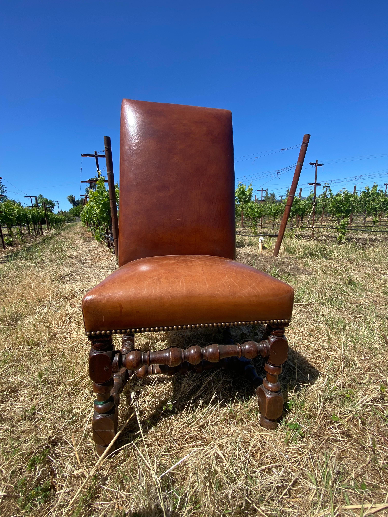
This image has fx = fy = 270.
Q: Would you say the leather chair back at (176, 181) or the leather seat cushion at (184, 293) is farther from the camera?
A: leather chair back
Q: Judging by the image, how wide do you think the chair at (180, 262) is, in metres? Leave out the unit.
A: 0.635
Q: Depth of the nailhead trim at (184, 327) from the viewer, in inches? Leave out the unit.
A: 27.0
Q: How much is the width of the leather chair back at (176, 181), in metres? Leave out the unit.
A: 0.422
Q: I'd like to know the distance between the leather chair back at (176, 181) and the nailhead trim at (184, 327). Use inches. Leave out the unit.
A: 22.1
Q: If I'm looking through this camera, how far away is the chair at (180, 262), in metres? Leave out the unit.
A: 0.787
